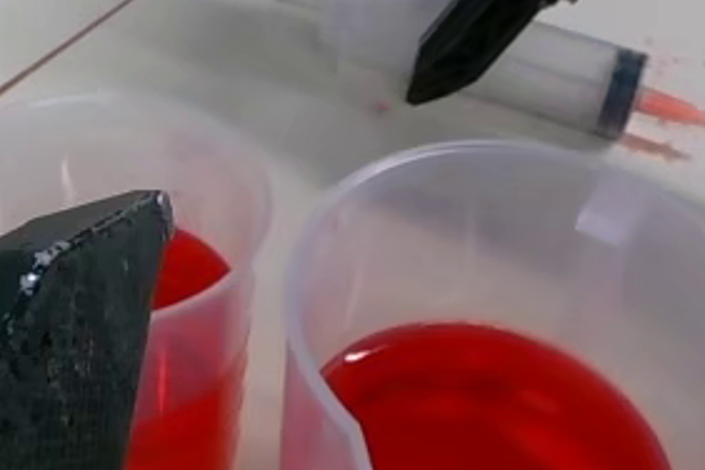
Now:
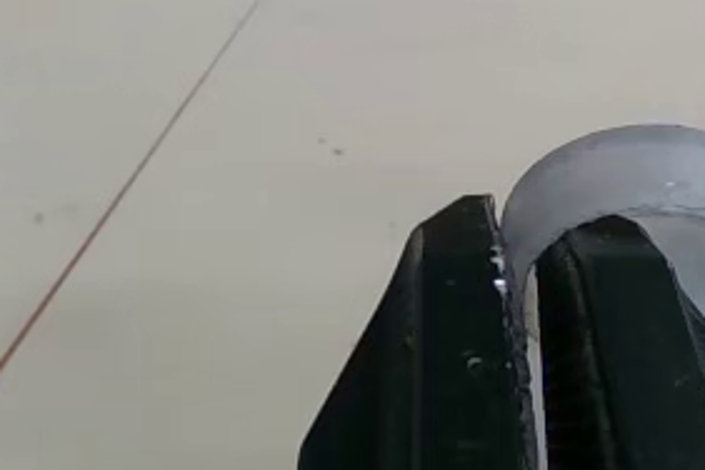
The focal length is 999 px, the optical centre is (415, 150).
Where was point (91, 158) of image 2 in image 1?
out of view
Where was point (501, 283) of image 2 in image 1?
on the gripper
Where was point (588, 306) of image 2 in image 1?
on the gripper
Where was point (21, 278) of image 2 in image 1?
out of view
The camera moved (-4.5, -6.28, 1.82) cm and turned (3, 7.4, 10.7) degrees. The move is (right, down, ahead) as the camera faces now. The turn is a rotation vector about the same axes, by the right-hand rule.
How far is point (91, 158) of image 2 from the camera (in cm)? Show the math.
Same point in image 1: out of view, so can't triangulate
Depth by eye ≈ 44.8 cm
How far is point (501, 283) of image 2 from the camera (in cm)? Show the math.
Same point in image 1: it moves with the camera, so can't triangulate
Depth by eye ≈ 7.9 cm
